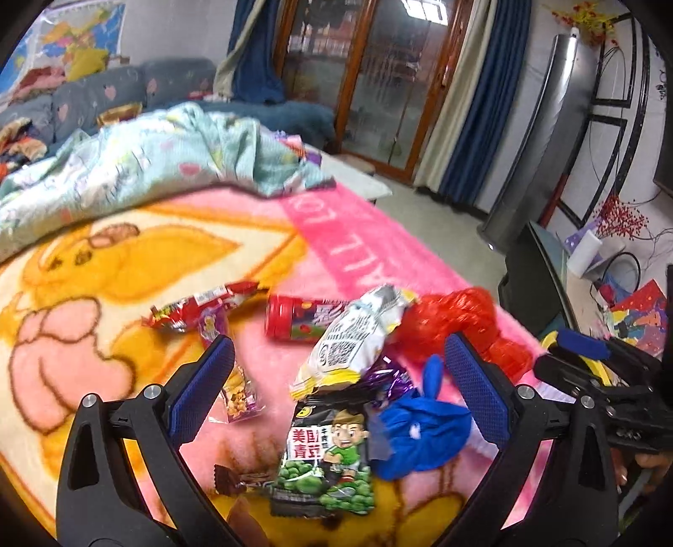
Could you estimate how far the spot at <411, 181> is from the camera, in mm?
2111 mm
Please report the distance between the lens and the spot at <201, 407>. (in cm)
7 cm
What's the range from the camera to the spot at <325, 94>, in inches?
83 in
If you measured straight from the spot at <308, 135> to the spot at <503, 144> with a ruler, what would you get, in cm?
155 cm
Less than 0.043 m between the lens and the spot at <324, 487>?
No
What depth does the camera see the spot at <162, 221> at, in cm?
27 cm
